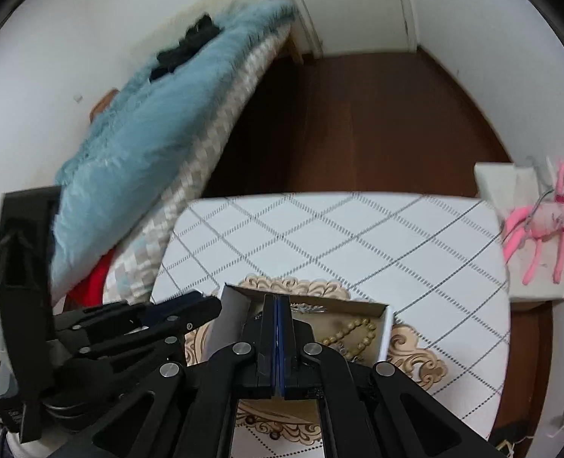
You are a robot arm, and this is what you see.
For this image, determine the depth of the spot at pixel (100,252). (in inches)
14.5 inches
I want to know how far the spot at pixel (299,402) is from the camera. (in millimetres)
215 millimetres
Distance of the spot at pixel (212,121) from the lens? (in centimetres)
58.9 centimetres
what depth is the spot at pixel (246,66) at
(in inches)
30.4 inches
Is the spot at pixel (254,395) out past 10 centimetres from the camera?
no
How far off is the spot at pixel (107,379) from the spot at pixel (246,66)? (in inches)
40.2 inches
